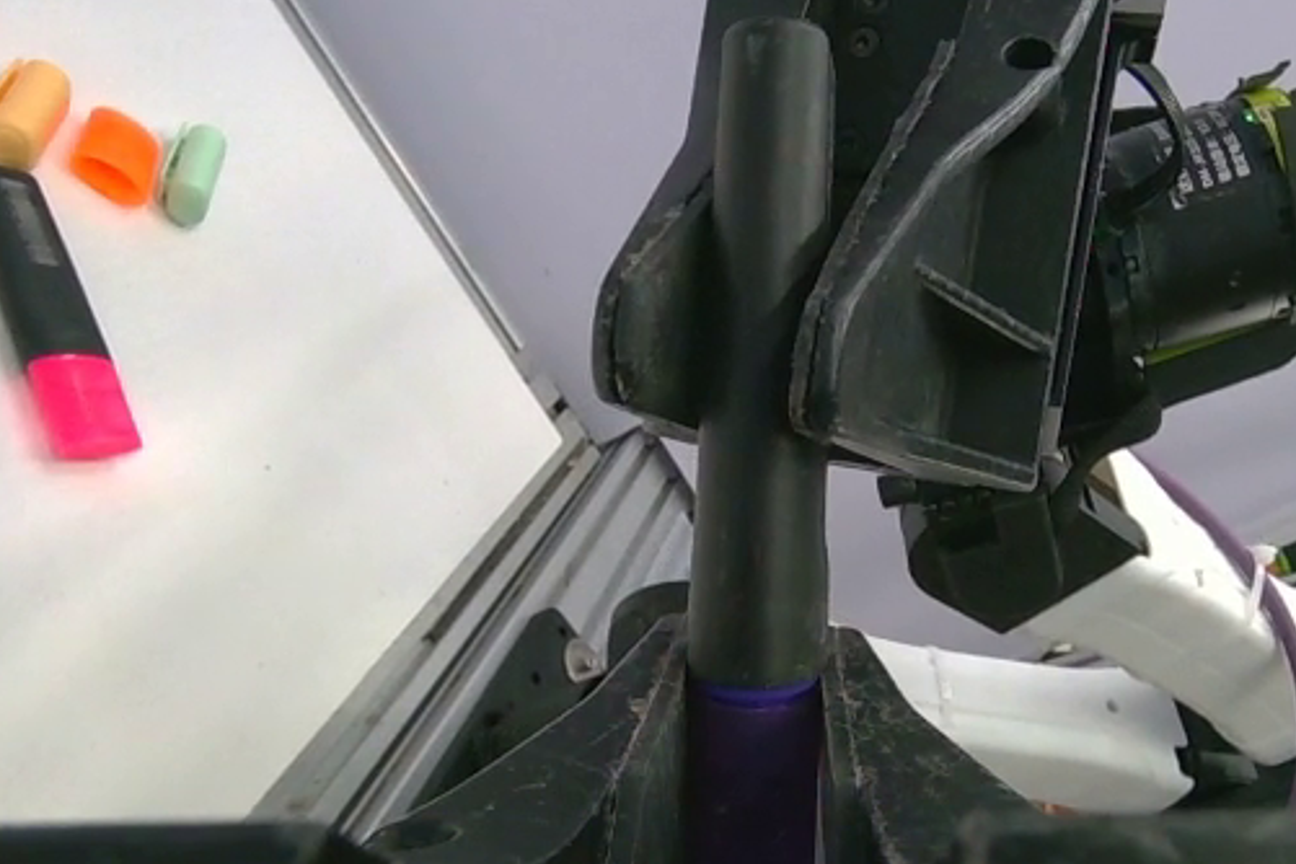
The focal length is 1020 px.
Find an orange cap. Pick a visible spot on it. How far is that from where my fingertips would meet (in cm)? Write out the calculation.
Where the fingertips would meet: at (761, 639), depth ~ 14.9 cm
Orange cap: at (117, 153), depth ~ 38.1 cm
Ahead = object depth - fingertip depth = 38.1 - 14.9 = 23.2 cm
Right of the fingertips ~ -25.5 cm
Down from the fingertips ~ -15.9 cm
Distance = sqrt(ahead**2 + right**2 + down**2) = sqrt(23.2**2 + (-25.5)**2 + (-15.9)**2) = 38.0 cm
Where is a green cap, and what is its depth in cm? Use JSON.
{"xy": [192, 166], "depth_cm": 40.5}
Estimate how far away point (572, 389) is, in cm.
68.2
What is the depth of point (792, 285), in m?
0.119
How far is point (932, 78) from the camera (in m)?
0.148
